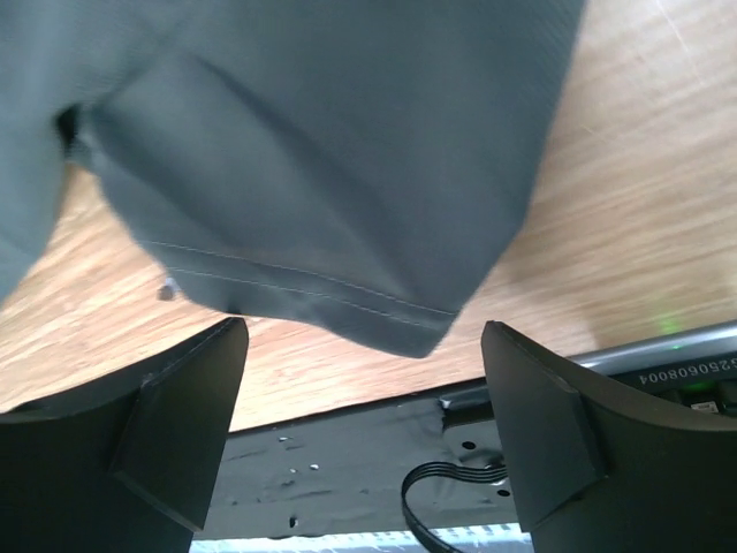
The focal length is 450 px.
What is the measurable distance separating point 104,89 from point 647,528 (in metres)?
0.17

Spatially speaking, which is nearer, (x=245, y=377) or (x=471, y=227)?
(x=471, y=227)

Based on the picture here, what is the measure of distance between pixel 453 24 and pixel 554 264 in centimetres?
7.9

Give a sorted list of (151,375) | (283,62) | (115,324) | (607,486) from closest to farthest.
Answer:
(607,486)
(151,375)
(283,62)
(115,324)

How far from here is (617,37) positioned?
0.11 metres

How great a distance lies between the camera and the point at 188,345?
0.372ft

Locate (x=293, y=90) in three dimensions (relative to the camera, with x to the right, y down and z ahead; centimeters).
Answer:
(-2.2, -5.4, 13.0)

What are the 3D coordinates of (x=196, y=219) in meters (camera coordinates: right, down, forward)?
(-0.058, -0.019, 0.151)

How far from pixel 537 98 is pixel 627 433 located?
89 mm

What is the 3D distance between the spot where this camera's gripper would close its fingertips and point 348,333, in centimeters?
1.8

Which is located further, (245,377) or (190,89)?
(245,377)

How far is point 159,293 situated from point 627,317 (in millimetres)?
187

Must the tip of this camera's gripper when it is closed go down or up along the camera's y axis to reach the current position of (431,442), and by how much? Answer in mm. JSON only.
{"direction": "down", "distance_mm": 63}

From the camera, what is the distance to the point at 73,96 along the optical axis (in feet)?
0.46

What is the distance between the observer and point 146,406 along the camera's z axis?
82mm

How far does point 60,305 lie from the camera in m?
0.22

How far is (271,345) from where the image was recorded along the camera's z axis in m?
0.20

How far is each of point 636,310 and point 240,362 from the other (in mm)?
132

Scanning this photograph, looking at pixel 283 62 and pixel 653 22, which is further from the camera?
pixel 283 62

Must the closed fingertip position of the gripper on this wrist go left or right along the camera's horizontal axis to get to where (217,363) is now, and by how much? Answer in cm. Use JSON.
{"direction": "left", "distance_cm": 3.8}

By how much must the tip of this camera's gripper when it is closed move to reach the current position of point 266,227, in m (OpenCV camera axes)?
(-0.032, -0.034, 0.002)

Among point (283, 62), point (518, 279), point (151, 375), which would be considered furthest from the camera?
point (518, 279)

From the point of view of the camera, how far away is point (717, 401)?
0.15m

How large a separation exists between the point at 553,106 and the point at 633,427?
87mm

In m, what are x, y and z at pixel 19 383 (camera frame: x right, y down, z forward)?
(-0.220, 0.067, 0.280)

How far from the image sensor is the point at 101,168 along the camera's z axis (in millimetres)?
142

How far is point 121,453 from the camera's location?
0.07 meters
